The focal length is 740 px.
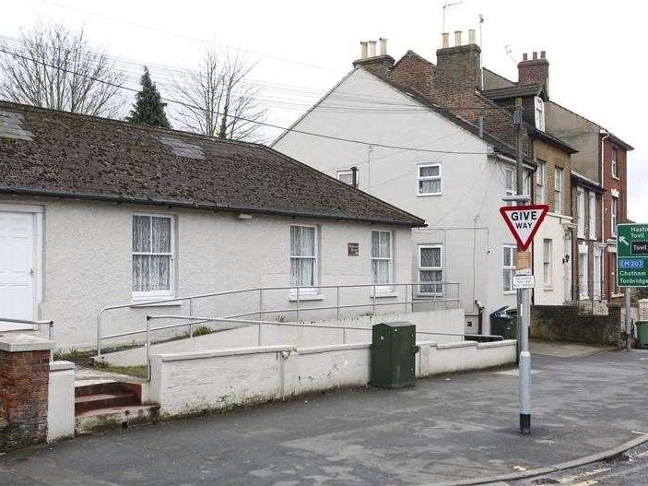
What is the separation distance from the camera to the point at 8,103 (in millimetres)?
15461

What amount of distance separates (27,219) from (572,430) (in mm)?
9727

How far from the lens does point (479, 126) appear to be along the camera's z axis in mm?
26679

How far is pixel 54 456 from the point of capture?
846 centimetres

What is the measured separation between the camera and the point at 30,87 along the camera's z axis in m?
32.6

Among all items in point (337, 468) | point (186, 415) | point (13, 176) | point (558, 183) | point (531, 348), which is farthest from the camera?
point (558, 183)

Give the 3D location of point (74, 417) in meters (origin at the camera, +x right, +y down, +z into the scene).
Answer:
(-3.14, 2.19, 9.28)

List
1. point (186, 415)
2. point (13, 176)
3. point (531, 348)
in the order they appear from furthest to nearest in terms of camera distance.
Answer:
point (531, 348) → point (13, 176) → point (186, 415)

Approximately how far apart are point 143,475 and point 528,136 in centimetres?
2393

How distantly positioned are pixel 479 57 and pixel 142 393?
912 inches

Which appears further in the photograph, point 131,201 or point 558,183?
point 558,183

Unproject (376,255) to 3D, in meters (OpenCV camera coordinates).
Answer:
(1.51, 0.37, 21.31)

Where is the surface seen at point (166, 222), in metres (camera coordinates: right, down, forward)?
(-3.31, -0.43, 15.52)

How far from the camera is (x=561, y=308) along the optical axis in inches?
1130

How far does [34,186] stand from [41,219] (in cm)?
69

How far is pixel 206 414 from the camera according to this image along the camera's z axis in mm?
10847

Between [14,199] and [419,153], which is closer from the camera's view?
[14,199]

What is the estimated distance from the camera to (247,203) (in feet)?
55.6

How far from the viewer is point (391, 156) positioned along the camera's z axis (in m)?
28.3

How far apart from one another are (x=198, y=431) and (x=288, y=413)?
1818 mm

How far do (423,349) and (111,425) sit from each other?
786 centimetres

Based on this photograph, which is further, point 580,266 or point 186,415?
point 580,266

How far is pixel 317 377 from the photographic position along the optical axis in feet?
42.4
